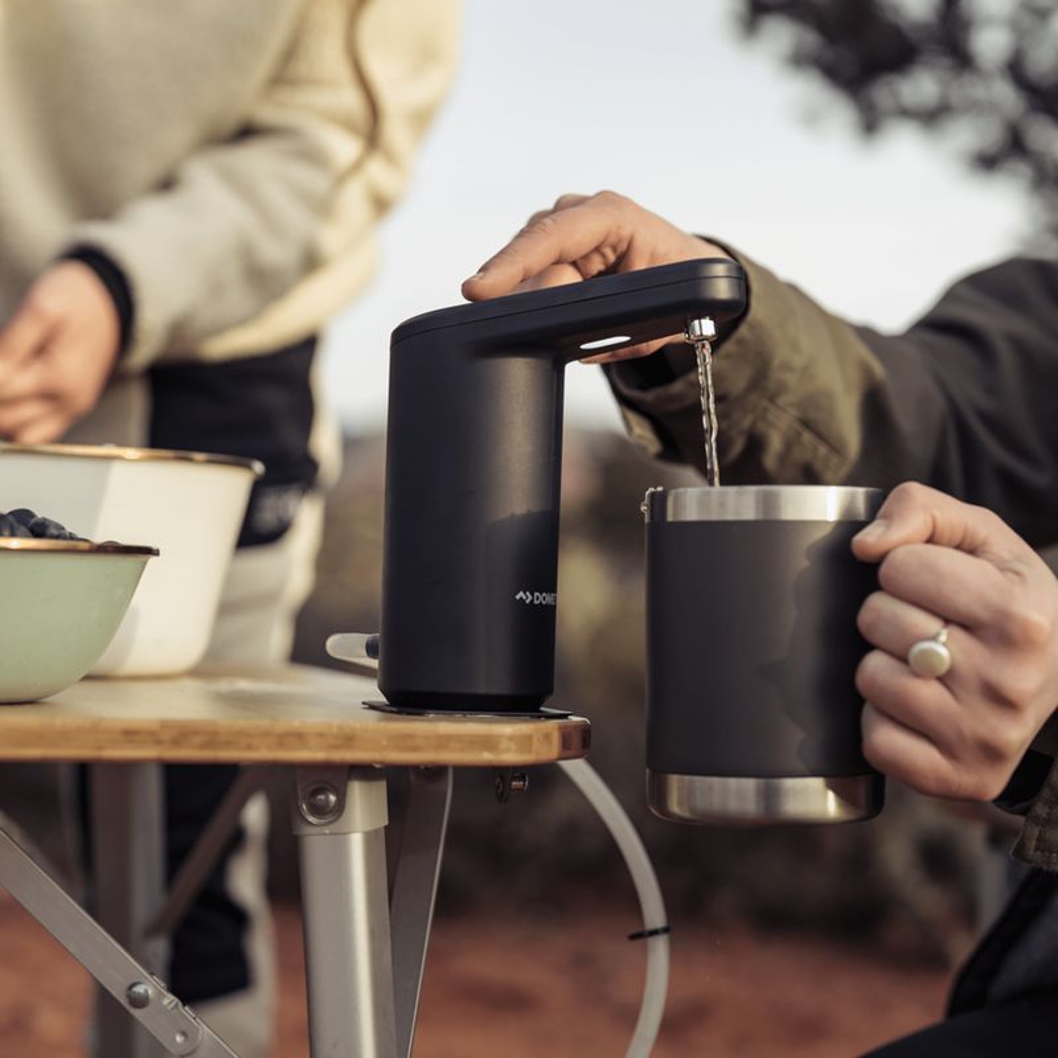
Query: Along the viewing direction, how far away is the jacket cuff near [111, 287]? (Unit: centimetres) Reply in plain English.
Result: The z-distance from the camera to the jacket cuff near [111, 287] is 157.5 cm.
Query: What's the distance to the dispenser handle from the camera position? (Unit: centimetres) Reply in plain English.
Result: Measured from the camera, the dispenser handle is 94.2 cm away.
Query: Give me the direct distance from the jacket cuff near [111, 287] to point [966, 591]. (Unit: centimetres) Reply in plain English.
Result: The distance from the jacket cuff near [111, 287] to point [966, 591] is 84.9 cm.
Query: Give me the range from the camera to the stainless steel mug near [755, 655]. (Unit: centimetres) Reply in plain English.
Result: Along the camera's viewing axis, the stainless steel mug near [755, 655] is 89.0 cm out.
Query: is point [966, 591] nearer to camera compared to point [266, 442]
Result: yes
